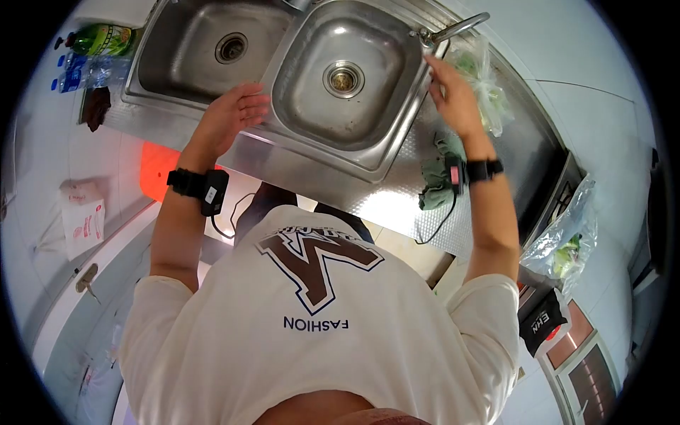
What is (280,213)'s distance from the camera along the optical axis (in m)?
0.474

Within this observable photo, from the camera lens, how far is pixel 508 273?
0.770ft

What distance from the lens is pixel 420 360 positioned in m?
0.158

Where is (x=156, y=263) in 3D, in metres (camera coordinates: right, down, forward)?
(-0.281, 0.068, 0.252)

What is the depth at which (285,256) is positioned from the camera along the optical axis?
0.827 feet

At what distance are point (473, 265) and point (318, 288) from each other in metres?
0.247

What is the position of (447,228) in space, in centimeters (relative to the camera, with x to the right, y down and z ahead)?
(31.3, 2.3, 54.0)

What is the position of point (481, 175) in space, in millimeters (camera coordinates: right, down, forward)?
(233, -71, 280)

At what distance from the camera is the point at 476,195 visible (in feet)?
0.969

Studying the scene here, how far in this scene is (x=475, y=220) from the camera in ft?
0.990

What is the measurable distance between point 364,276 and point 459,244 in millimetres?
455

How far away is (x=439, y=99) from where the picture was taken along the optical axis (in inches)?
11.26

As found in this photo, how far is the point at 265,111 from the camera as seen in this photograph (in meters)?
0.365

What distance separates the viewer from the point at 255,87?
299 millimetres
